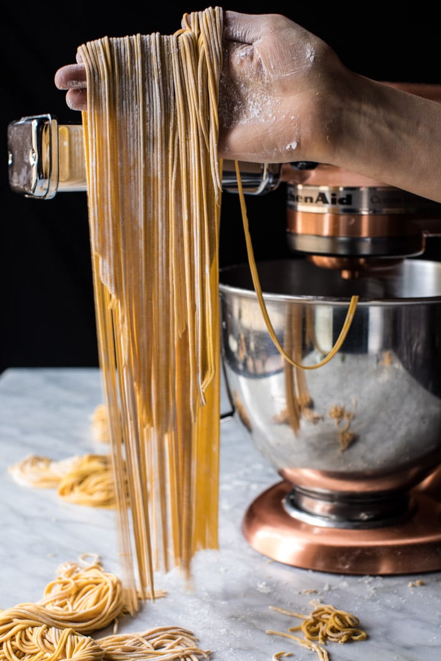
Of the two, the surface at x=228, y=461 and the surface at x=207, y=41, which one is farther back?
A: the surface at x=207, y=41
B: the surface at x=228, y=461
B
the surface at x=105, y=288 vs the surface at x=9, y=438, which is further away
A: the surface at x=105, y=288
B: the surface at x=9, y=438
B
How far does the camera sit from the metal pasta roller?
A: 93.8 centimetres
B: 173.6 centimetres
A
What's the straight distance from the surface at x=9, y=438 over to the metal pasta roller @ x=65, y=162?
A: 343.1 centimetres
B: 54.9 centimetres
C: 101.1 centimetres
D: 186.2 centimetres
B
